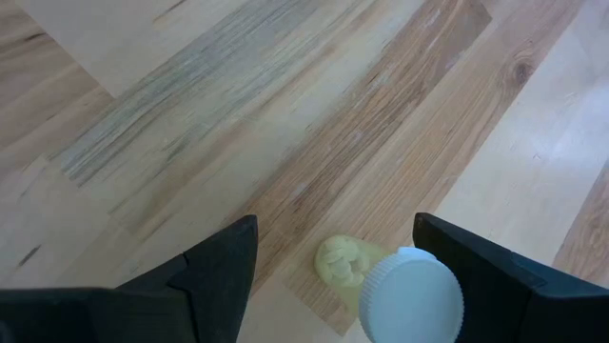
Q: From where the camera is, is pixel (433, 296) the more distant one compared to pixel (133, 133)? True or false?
A: False
Q: Estimate the true distance between pixel (311, 46) and pixel (433, 296). In mm, please. Leave out the unit.
A: 112
Q: what depth is pixel (311, 46) at
In mm, please. Leave out the unit.
A: 137
